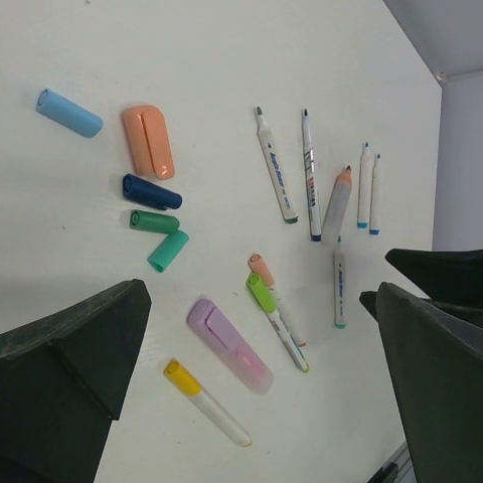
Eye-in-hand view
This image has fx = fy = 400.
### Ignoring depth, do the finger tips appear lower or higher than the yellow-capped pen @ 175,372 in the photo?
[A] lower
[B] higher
B

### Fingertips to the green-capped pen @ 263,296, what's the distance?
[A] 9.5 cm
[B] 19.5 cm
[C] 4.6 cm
B

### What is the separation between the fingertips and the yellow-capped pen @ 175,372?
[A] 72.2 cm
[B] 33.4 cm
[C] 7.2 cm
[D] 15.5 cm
D

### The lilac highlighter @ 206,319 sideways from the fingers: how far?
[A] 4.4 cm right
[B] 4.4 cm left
B

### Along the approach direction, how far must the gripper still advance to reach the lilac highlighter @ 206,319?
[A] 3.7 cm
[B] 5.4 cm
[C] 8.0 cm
B

